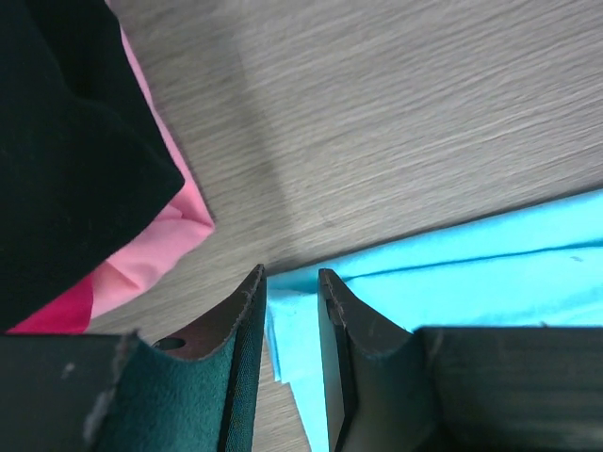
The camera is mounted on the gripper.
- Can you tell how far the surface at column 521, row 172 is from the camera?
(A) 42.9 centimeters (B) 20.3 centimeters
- B
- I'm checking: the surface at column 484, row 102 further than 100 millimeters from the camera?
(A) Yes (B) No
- A
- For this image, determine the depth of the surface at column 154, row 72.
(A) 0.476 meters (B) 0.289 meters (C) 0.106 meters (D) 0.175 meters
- D
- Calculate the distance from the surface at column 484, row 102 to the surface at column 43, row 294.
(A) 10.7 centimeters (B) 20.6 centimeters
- B
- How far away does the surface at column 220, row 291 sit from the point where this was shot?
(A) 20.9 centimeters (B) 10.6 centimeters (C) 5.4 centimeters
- A
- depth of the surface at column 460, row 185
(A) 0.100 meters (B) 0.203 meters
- B
